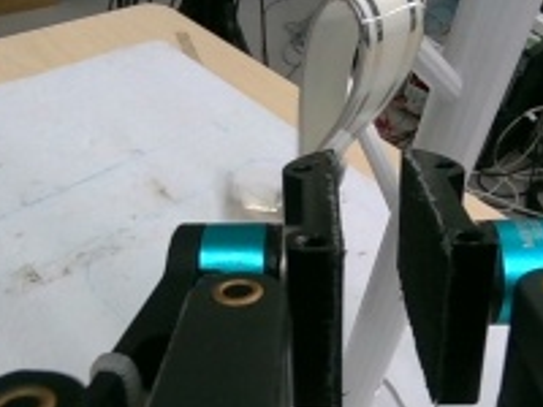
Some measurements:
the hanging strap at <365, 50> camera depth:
0.125 meters
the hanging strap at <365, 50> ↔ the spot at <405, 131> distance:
1.579 meters
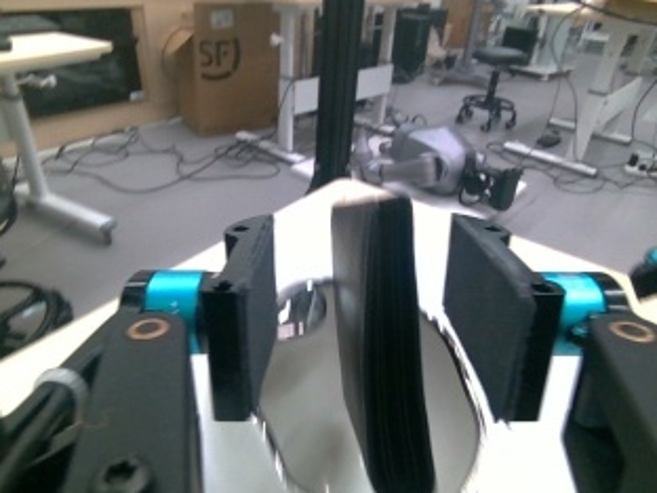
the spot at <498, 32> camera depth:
3.432 meters
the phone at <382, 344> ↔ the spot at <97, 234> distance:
1.634 meters
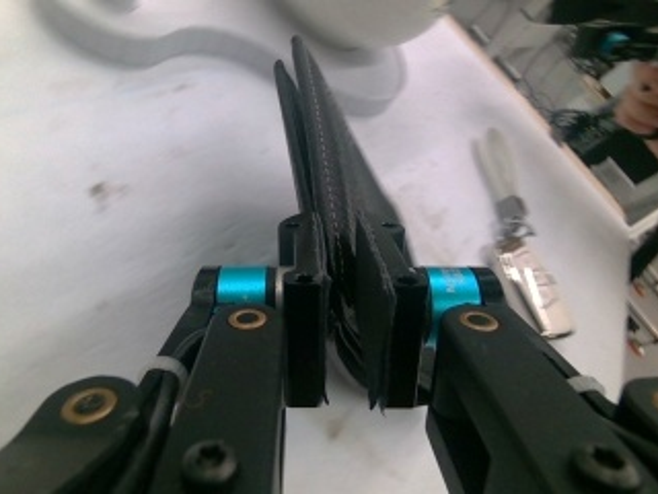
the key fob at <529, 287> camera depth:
0.270 meters
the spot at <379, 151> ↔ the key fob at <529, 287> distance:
0.120 meters
